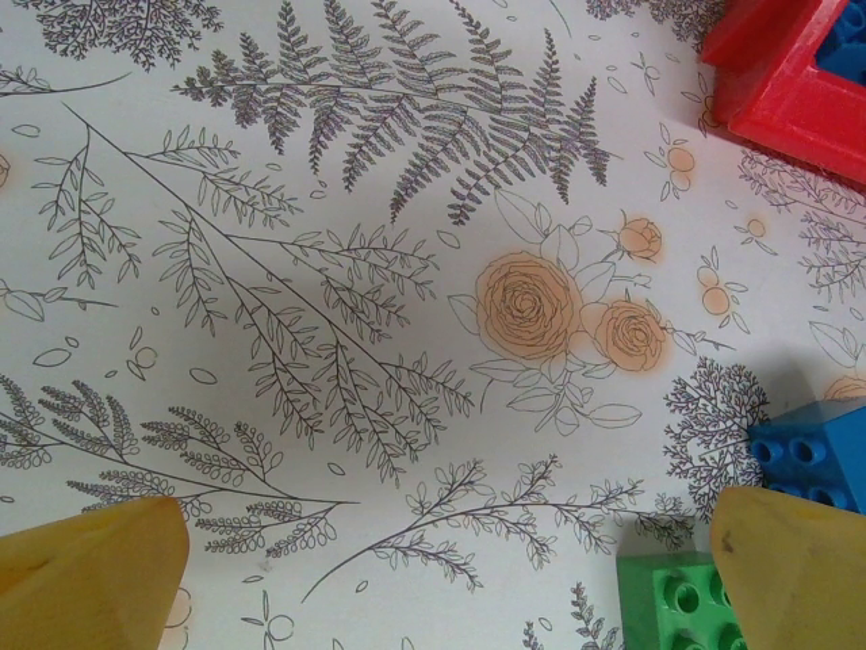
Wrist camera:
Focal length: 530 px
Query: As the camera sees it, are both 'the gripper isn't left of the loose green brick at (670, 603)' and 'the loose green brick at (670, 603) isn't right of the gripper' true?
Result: no
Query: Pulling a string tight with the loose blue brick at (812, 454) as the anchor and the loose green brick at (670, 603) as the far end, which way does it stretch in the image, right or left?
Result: left
